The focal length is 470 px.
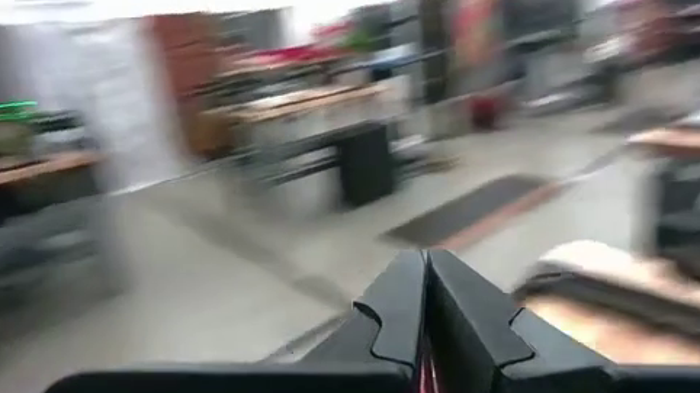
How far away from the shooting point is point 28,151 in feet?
9.300

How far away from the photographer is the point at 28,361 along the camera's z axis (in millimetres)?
2384

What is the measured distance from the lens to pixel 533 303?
2.249 feet

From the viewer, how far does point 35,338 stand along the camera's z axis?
259.1cm

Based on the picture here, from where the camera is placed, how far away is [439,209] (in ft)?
10.895

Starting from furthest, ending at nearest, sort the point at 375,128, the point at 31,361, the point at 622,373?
the point at 375,128 > the point at 31,361 > the point at 622,373

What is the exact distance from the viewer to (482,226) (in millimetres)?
2911

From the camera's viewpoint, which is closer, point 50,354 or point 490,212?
point 50,354

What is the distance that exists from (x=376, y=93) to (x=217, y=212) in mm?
1713

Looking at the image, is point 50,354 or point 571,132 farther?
point 571,132

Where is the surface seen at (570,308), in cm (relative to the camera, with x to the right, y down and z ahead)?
(31.9, 16.2, 65.9)

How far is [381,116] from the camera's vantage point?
14.110 feet

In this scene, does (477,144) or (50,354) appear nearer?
(50,354)

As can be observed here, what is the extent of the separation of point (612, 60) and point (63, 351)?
17.762 ft

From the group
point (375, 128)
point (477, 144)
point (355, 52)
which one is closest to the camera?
point (375, 128)

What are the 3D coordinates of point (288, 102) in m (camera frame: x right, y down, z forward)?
(-0.470, -0.733, 3.694)

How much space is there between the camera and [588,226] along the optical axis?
2654 mm

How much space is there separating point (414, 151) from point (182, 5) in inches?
100.05

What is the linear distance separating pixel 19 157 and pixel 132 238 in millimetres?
1174

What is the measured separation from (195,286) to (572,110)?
445.4 cm

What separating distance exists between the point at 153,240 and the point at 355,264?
5.906 feet

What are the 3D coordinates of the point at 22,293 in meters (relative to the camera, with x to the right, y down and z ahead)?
(-2.090, 0.623, 3.185)

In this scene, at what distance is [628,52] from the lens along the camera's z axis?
4.797 metres
